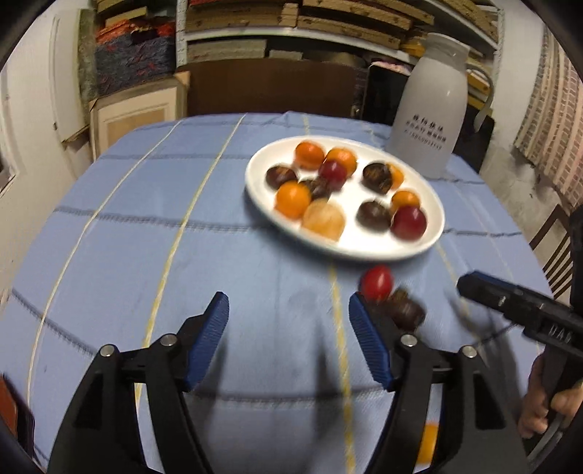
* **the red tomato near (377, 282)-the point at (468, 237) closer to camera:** The red tomato near (377, 282)
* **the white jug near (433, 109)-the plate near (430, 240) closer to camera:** The plate
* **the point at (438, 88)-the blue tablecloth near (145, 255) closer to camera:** The blue tablecloth near (145, 255)
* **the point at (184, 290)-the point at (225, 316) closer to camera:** The point at (225, 316)
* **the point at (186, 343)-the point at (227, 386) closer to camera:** The point at (186, 343)
